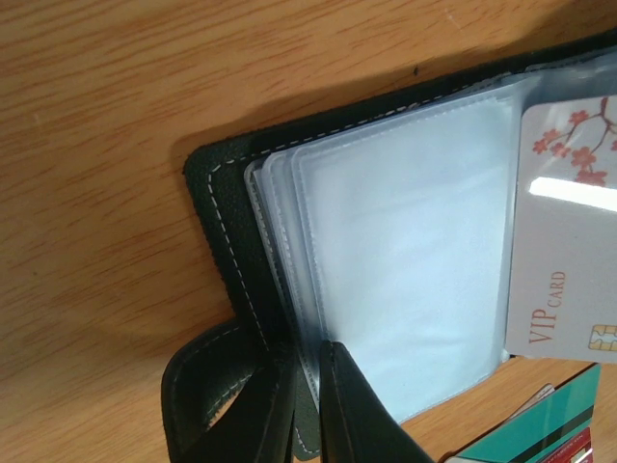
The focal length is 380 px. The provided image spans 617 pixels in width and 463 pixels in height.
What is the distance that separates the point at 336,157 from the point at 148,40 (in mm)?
39

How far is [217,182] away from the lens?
72mm

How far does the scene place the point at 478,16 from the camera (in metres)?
0.08

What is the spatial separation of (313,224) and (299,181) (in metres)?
0.01

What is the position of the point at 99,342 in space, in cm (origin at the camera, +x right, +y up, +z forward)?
(-4.5, -2.5, 8.1)

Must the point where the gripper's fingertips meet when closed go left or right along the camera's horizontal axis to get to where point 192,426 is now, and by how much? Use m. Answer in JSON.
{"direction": "left", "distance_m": 0.026}

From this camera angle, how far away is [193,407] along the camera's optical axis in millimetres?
84

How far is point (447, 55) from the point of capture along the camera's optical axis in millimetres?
82

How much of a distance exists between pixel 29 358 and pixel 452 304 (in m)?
0.10

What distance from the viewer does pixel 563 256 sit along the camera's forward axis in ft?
0.33

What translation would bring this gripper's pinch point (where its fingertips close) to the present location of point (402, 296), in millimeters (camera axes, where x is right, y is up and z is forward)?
(24, 16, 2)

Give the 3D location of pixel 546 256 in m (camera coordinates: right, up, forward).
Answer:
(0.066, -0.007, 0.102)

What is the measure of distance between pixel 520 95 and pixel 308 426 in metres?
0.10

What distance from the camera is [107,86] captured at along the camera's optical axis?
0.06 meters

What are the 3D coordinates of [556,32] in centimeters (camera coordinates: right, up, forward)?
(6.0, 4.7, 9.0)

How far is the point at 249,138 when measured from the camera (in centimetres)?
7.1

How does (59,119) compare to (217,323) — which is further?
(217,323)

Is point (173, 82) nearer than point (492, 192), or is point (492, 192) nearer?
point (173, 82)

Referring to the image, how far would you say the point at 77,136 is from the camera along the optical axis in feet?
0.21

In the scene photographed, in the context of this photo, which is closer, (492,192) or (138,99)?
(138,99)

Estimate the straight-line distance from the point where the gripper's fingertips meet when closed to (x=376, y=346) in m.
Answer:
0.02

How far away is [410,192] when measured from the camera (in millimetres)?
85

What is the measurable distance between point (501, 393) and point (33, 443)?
6.32 inches

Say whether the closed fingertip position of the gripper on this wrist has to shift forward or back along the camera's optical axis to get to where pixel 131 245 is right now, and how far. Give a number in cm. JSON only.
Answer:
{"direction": "back", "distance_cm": 2.0}
